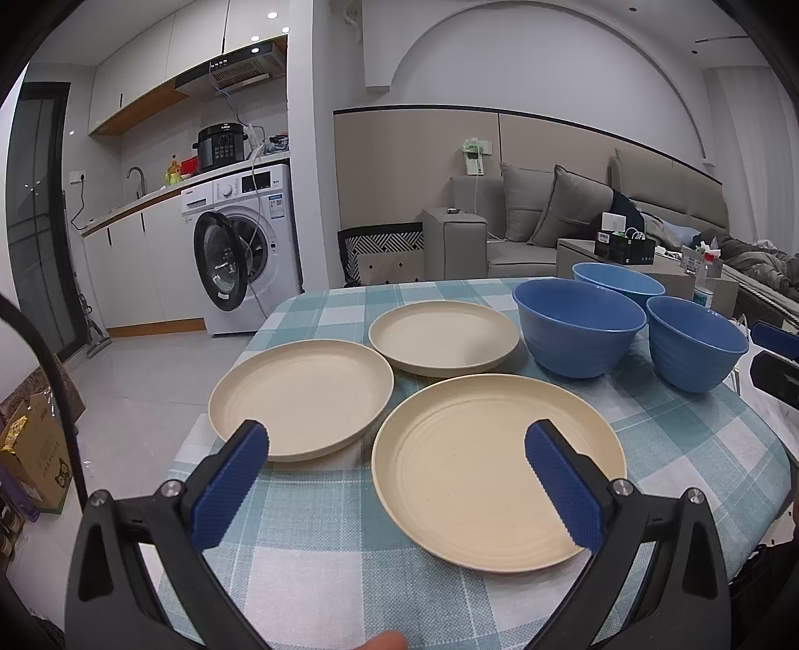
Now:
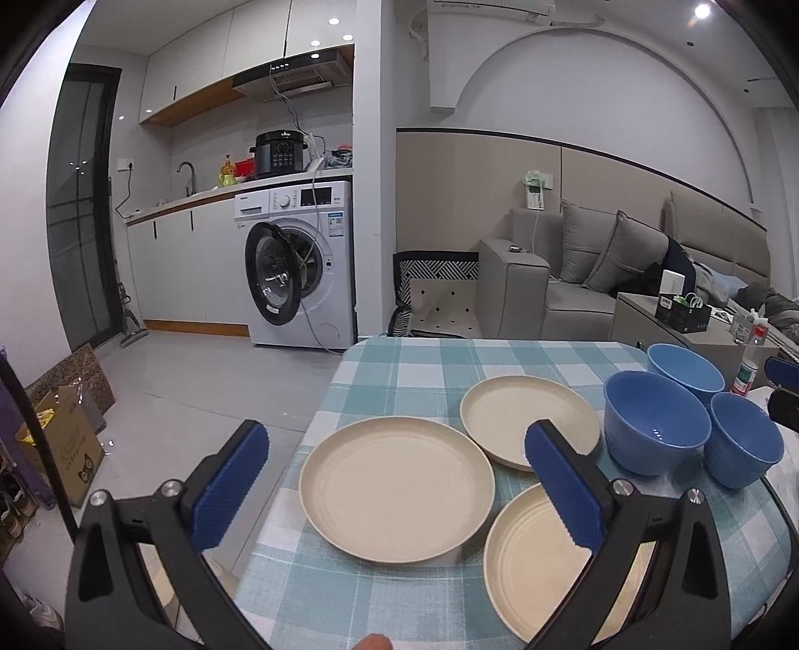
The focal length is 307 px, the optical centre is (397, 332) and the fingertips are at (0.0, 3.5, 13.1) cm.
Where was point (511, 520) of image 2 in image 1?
[409, 417]
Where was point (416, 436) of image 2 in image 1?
[323, 357]
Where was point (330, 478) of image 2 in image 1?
[242, 400]
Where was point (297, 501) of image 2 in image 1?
[208, 420]
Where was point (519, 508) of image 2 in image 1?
[419, 405]
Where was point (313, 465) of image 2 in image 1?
[225, 389]
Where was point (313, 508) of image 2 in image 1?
[223, 425]
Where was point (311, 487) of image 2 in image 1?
[223, 408]
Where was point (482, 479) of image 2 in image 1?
[381, 381]
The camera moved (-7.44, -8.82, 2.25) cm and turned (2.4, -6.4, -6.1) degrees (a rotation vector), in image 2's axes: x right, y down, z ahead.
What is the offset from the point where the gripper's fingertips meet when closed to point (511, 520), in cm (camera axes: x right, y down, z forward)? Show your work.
Match in image 1: (409, 417)
Lens distortion: too large to triangulate
Estimated depth ~ 23.4 cm
Right of the camera ~ 10.7 cm
Down from the camera ~ 17.7 cm
From the fingertips = (right, down, depth) - fingertips = (10.7, 17.7, 23.4) - (0.0, 3.5, 13.1) = (10.7, 14.2, 10.3) cm
If I closed now, would that point be between the fingertips? no
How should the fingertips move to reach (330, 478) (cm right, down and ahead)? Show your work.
Match in image 1: (242, 400)
Lens distortion: too large to triangulate
Estimated depth ~ 30.3 cm
Right of the camera ~ -7.3 cm
Down from the camera ~ 16.0 cm
From the fingertips = (right, down, depth) - fingertips = (-7.3, 16.0, 30.3) - (0.0, 3.5, 13.1) = (-7.3, 12.5, 17.2) cm
If I closed now, would that point be between the fingertips? no
